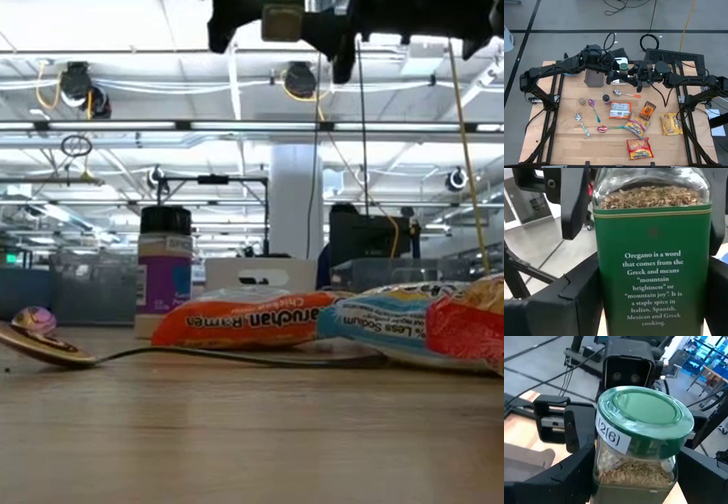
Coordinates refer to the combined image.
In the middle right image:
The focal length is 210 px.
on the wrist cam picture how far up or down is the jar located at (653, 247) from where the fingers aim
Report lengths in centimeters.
2.1 centimetres up.
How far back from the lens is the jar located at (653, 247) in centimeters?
7.4 centimetres.
